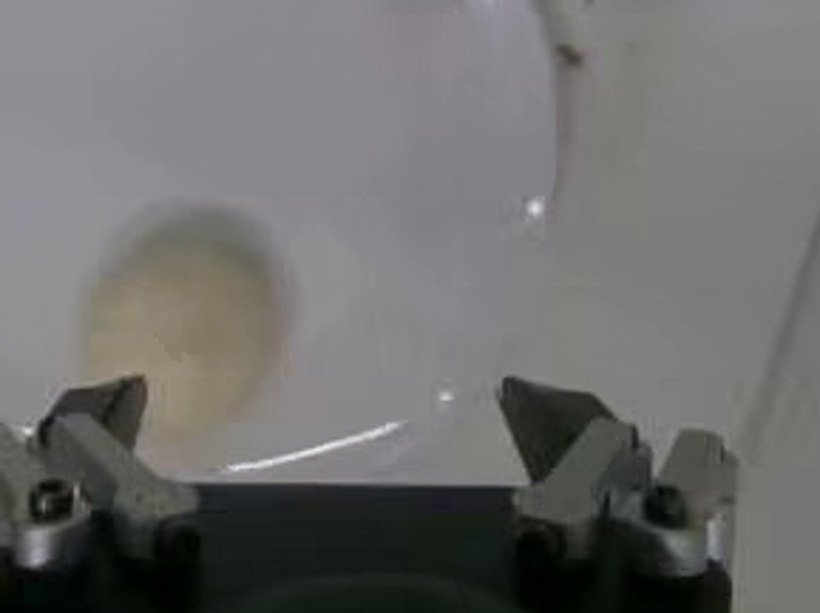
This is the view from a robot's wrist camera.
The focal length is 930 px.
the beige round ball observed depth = 397 millimetres
